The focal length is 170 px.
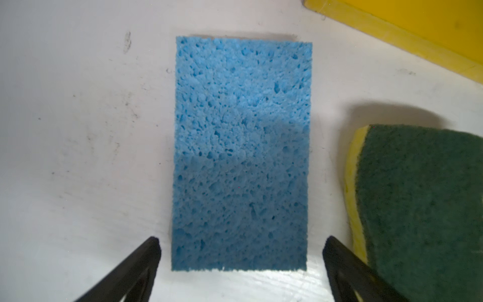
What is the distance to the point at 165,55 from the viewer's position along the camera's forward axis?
10.6 centimetres

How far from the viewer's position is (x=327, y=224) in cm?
11.2

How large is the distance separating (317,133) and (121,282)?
0.121 metres

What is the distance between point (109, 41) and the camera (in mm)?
105

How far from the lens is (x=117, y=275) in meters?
0.068

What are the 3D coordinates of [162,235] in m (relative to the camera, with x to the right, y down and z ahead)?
(-0.049, 0.052, 0.108)

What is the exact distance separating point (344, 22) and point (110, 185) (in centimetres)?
17.6

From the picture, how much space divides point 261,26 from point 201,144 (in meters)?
0.080

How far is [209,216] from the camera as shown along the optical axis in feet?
0.301

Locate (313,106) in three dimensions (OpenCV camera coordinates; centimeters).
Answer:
(4.7, -2.5, 11.0)

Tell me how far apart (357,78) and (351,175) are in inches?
2.31

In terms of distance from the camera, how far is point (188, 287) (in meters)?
0.109

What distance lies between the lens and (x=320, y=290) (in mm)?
112

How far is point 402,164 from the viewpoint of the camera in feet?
0.302
